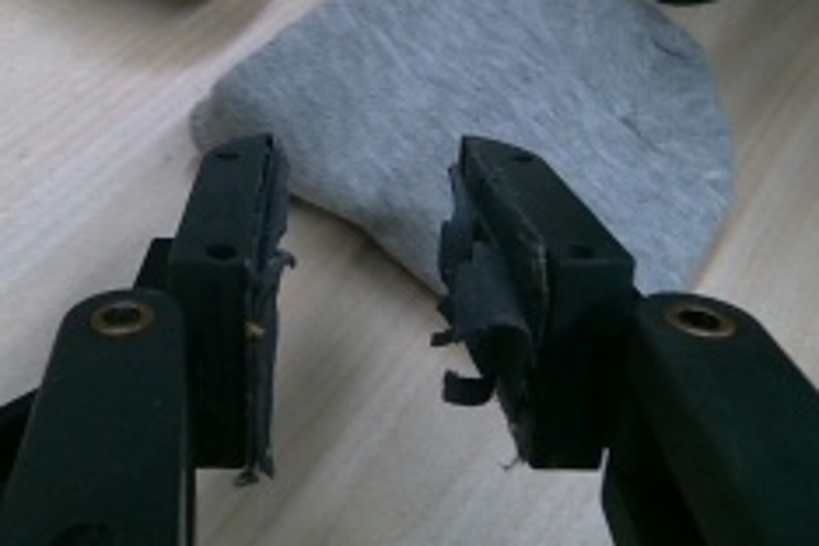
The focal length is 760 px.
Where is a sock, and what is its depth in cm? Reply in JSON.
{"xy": [470, 43], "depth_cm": 13.8}
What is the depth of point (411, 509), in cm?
11.5
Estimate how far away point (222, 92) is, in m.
0.117
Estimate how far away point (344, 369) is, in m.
0.124
